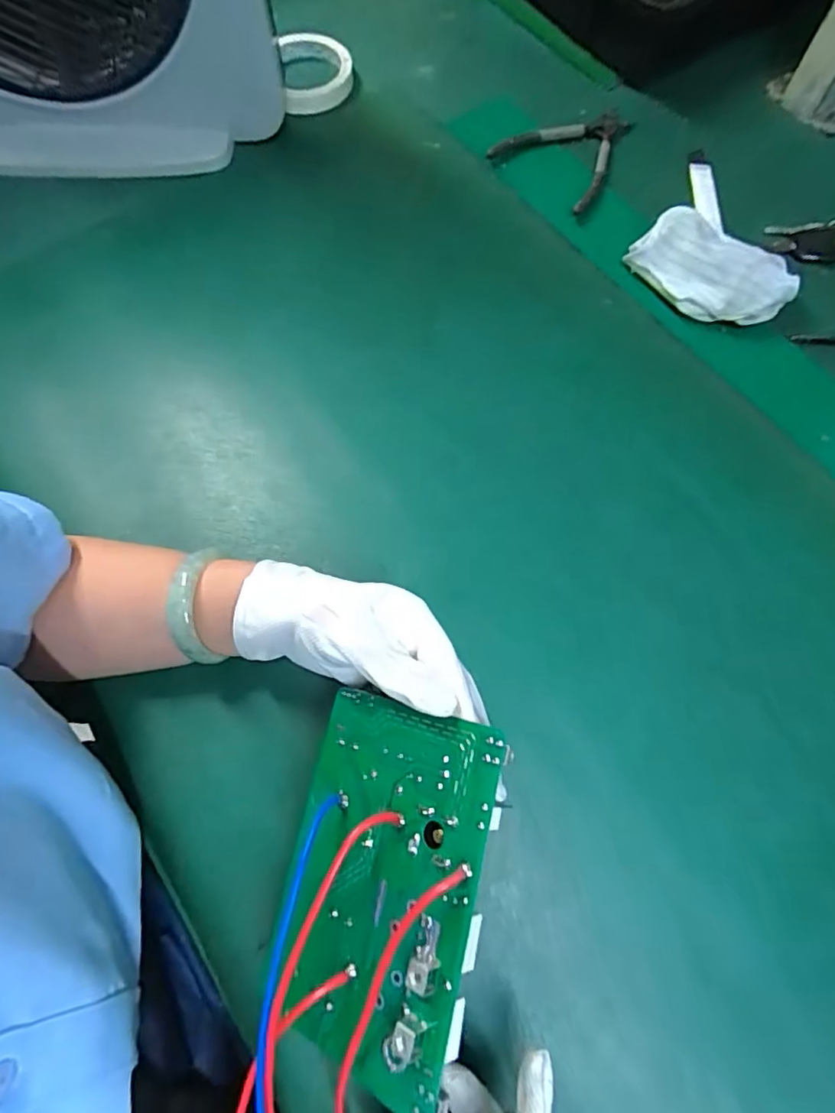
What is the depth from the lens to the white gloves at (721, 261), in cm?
47.1
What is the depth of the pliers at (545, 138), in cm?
53.1
